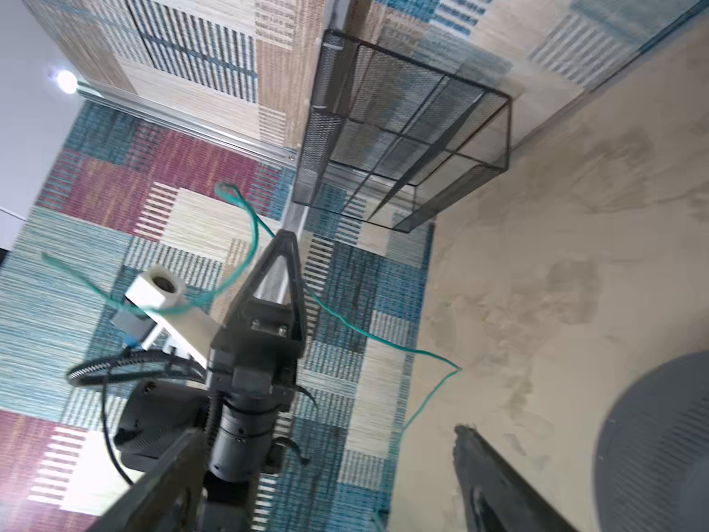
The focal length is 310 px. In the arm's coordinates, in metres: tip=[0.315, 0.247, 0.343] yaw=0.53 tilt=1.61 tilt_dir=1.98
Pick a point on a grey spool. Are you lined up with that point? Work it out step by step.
Grey spool: pixel (687, 434)
Where the gripper would land if it went straight down: right of the picture
Error right in the picture ≈ -0.001 m
Error up in the picture ≈ 0.086 m
Picture right, in the arm's axes = (cos(yaw), sin(yaw)) = (cos(0.53), sin(0.53)) = (0.863, 0.506)
Picture up, in the arm's axes = (-sin(yaw), cos(yaw)) = (-0.506, 0.863)
Move = error right × picture right + error up × picture up = -0.001 × (0.863, 0.506) + 0.086 × (-0.506, 0.863) = (-0.044, 0.074) m
Target = tip + move = (0.315, 0.247) + (-0.044, 0.074) = (0.271, 0.321) m
Length of the move = √((-0.044)² + 0.074²) = 0.086 m
Lined up (within 0.02 m)? 0.086 ≥ 0.02, so no
